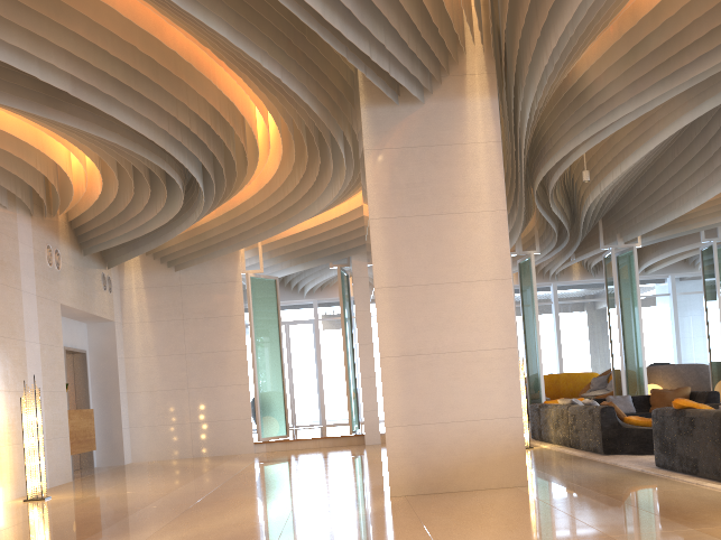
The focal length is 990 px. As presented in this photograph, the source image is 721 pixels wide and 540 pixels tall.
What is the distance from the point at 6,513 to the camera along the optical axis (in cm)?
999

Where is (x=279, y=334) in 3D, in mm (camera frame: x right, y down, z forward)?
(-1589, 1275, 19597)

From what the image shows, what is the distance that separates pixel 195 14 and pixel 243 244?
9.90 metres

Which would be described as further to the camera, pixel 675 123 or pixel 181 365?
pixel 181 365

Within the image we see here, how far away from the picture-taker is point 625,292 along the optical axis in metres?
19.7

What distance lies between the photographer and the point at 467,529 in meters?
6.35

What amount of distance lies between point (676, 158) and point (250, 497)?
844cm

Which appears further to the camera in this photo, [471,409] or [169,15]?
[471,409]

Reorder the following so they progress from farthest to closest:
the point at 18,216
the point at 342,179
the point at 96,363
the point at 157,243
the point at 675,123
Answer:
the point at 96,363 → the point at 157,243 → the point at 18,216 → the point at 342,179 → the point at 675,123

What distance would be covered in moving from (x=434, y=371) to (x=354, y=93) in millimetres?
3175

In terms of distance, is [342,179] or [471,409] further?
[342,179]

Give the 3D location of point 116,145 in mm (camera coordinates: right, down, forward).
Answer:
(-2433, -1231, 10156)

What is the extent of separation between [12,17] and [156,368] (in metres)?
12.1

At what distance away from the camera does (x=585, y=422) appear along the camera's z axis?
12.0 meters

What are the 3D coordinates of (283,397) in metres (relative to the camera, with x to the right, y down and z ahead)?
(-1.52, 2.50, 19.41)

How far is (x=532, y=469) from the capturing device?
10364 millimetres

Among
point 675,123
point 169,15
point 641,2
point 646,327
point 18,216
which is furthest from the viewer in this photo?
point 646,327

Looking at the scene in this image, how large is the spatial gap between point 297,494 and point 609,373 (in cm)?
1406

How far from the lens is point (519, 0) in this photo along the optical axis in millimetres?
7907

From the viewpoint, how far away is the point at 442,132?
914cm

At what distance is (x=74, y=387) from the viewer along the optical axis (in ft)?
57.9

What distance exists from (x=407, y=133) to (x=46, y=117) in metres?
3.13

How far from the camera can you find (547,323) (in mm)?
26293
